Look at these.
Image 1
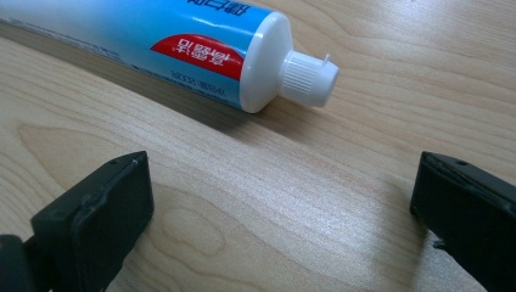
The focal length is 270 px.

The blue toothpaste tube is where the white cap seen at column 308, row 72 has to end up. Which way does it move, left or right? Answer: Left.
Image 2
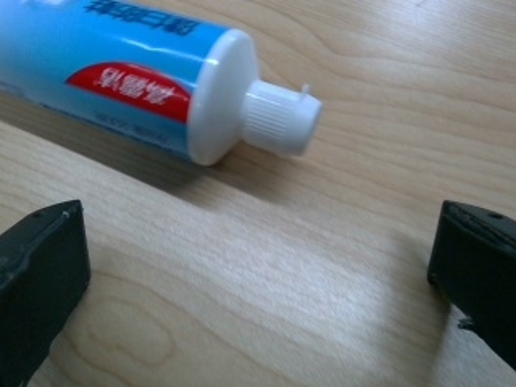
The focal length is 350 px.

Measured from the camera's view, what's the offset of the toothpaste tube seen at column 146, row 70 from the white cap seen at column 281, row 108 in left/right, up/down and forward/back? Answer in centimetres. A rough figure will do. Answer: Left: 3 centimetres / up: 1 centimetre / back: 0 centimetres.
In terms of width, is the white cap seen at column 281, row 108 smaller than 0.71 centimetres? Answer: Nope.
